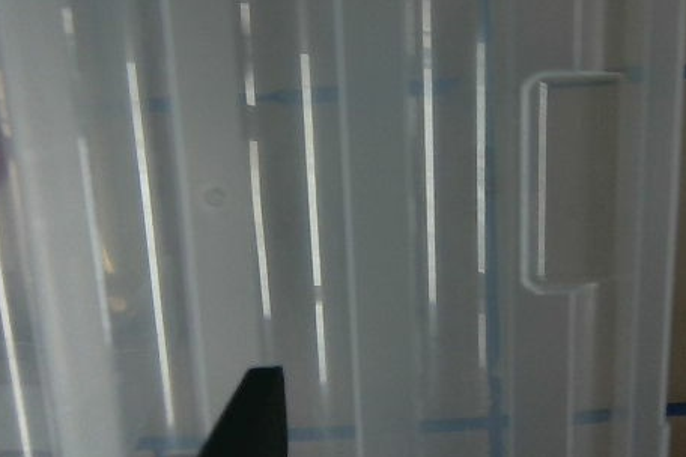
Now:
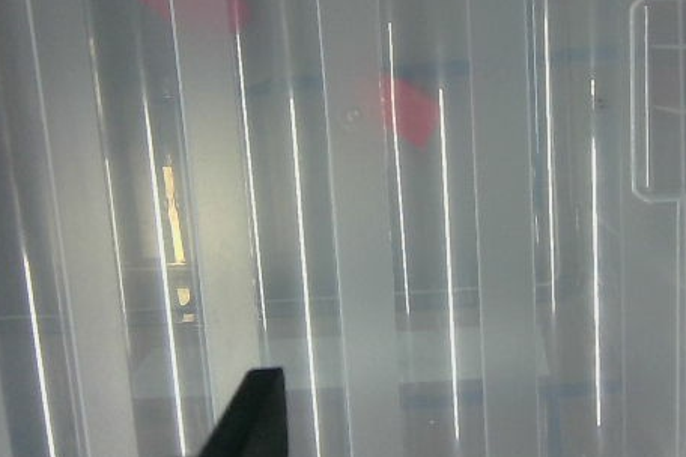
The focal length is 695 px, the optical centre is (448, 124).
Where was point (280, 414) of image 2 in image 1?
on the gripper
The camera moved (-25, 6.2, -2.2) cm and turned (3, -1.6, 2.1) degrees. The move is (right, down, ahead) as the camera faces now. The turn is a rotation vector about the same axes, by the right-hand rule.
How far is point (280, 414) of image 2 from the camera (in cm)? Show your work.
In image 1: it moves with the camera, so can't triangulate
Depth by eye ~ 14.2 cm
